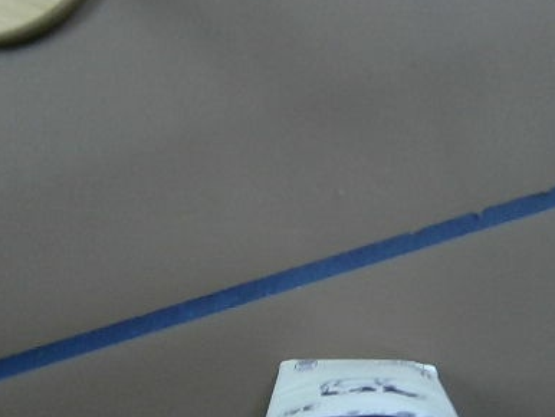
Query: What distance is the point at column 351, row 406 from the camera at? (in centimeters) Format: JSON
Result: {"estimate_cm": 23.9}
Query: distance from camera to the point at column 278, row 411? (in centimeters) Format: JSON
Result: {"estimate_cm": 25.2}
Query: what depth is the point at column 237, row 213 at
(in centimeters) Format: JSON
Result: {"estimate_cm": 31.0}
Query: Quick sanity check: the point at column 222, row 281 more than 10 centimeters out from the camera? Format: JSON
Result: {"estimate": true}
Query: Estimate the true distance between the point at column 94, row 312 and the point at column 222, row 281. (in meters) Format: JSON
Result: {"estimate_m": 0.060}
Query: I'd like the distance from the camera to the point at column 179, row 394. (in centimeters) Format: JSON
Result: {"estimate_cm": 31.4}
